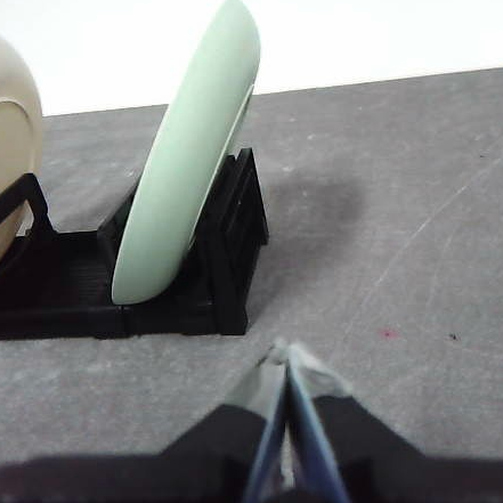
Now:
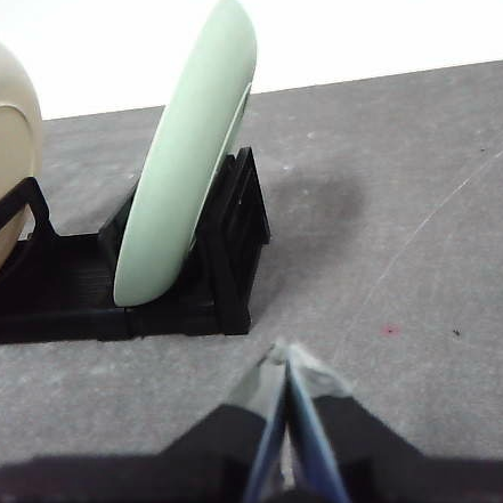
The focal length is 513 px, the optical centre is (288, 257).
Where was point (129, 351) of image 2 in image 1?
[126, 350]
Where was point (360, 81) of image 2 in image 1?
[361, 85]
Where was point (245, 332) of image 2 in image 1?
[242, 332]
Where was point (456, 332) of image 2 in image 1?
[453, 336]
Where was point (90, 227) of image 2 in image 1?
[89, 224]
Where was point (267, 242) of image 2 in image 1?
[265, 243]
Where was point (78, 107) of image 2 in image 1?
[78, 105]
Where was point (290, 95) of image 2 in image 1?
[290, 97]
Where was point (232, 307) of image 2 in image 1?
[229, 307]
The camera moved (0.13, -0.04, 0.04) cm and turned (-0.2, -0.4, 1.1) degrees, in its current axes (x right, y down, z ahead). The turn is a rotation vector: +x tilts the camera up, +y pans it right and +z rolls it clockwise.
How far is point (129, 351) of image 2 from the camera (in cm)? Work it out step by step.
Same point in image 1: (126, 350)
Lens distortion: small
Without the rotation = (126, 350) rotated by (0.2, 0.4, -1.1) degrees = (132, 351)
Disparity in x = 132 − 129 = 3 px, too small to triangulate
Estimated depth ≈ 32.8 cm
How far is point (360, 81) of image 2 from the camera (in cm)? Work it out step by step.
Same point in image 1: (361, 85)
Lens distortion: small
Without the rotation = (361, 85) rotated by (0.2, 0.4, -1.1) degrees = (361, 81)
Disparity in x = 361 − 360 = 1 px, too small to triangulate
Estimated depth ≈ 72.0 cm
